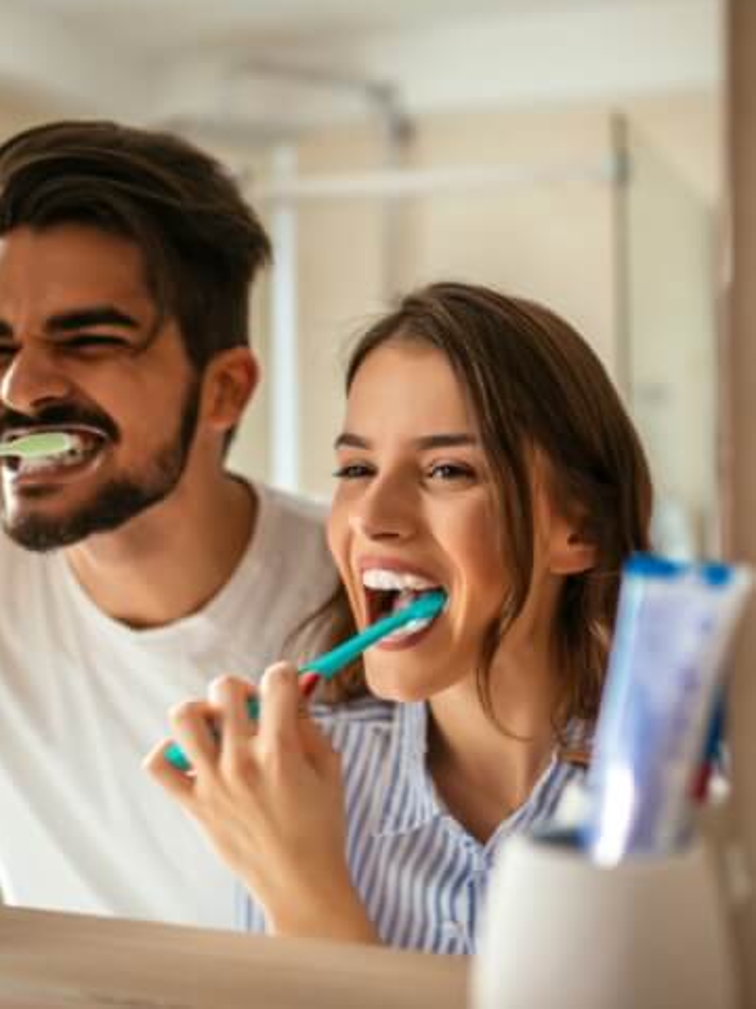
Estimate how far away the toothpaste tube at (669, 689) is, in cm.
39.6
